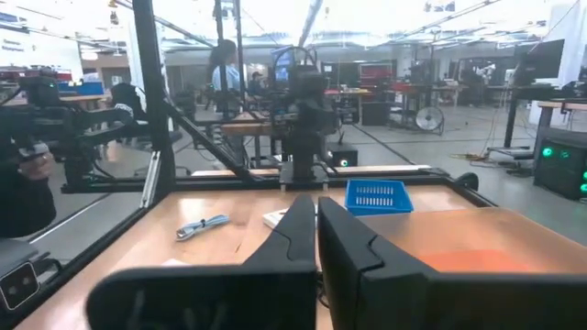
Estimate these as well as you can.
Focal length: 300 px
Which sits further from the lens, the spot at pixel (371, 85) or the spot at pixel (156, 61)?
That's the spot at pixel (371, 85).

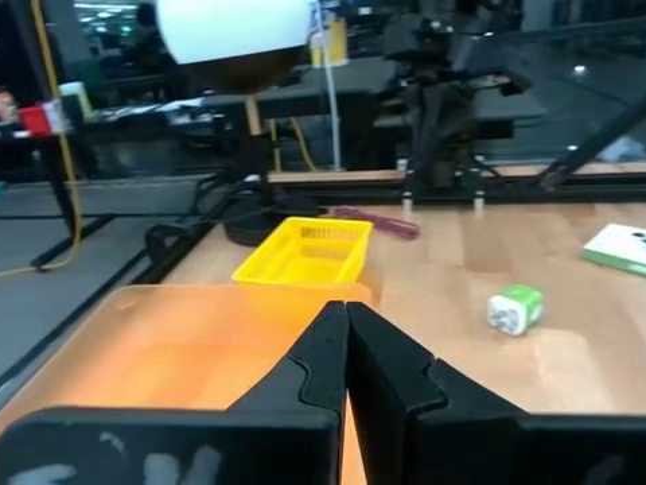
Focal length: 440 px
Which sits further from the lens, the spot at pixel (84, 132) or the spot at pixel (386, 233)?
That's the spot at pixel (84, 132).

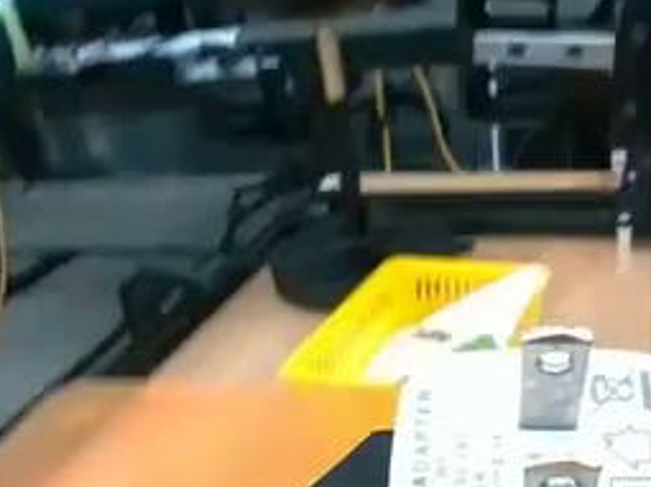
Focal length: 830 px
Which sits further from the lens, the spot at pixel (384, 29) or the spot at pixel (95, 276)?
That's the spot at pixel (95, 276).

